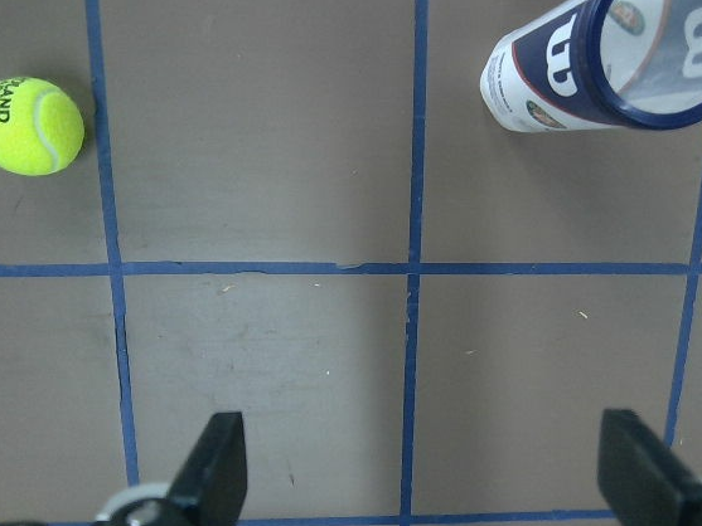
The estimated depth of the spot at column 62, row 68 from the camera is 44.5 centimetres.
The z-distance from the camera to the spot at column 502, row 134 is 46.0 centimetres.
From the viewpoint of this photo, the spot at column 621, row 306 is 49.3 centimetres away.
From the lens, the spot at column 287, row 23 is about 44.1 centimetres away.
The straight-line distance between the spot at column 502, row 134 and the spot at column 306, row 464 is 32.7 centimetres.
